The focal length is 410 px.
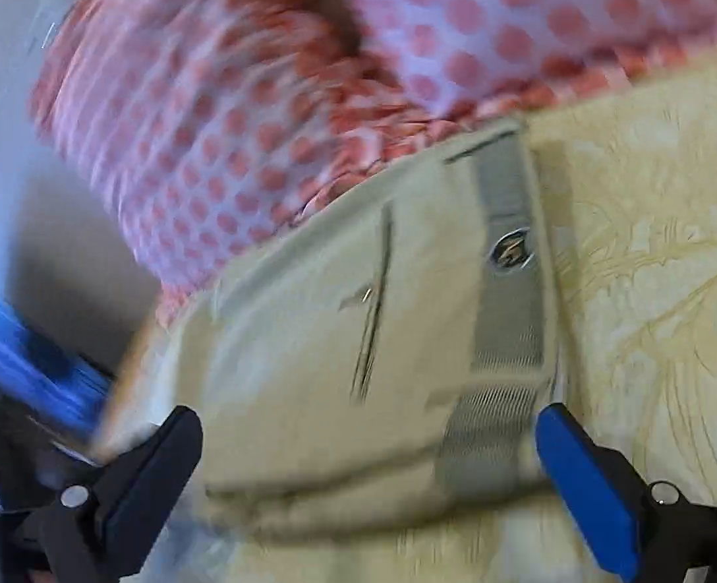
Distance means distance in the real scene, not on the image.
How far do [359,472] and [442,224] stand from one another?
0.461ft

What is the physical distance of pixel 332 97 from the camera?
13.29 inches

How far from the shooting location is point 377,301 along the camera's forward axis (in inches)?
9.09

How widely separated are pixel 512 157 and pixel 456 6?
116 mm

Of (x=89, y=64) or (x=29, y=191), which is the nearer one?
(x=89, y=64)

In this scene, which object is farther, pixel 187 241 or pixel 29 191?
pixel 29 191

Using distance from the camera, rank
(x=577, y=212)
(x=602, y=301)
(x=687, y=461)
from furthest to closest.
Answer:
(x=577, y=212)
(x=602, y=301)
(x=687, y=461)

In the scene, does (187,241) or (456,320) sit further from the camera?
(187,241)

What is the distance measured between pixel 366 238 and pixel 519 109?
14.3 cm

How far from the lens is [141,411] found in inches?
19.08

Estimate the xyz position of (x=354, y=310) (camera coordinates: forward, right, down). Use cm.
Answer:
(23.9, -0.3, 1.1)

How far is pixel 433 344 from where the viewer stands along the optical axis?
0.19 metres

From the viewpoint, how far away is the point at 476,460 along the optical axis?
13.4 centimetres

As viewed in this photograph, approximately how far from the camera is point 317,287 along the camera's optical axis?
277 millimetres

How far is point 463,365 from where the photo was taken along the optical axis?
170 millimetres

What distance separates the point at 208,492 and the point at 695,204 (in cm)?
36.3

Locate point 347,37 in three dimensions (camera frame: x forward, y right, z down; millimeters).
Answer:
(349, -13, -253)

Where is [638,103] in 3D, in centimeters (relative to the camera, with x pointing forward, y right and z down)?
(20.6, 19.0, -13.0)

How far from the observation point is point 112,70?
0.34 meters

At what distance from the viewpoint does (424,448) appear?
0.509 feet

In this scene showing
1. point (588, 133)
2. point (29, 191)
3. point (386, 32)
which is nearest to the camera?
point (588, 133)

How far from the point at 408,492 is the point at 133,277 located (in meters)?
0.79

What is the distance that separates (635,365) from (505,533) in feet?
0.28
